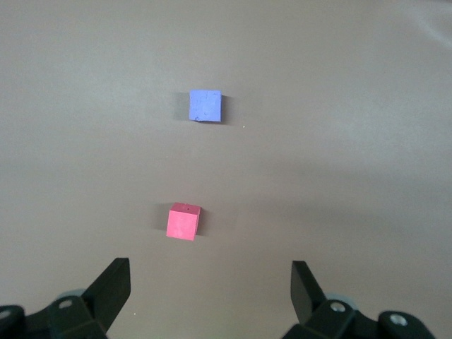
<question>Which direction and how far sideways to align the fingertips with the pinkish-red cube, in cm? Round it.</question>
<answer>Left 9 cm.</answer>
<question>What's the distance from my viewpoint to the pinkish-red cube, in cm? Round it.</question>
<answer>58 cm.</answer>
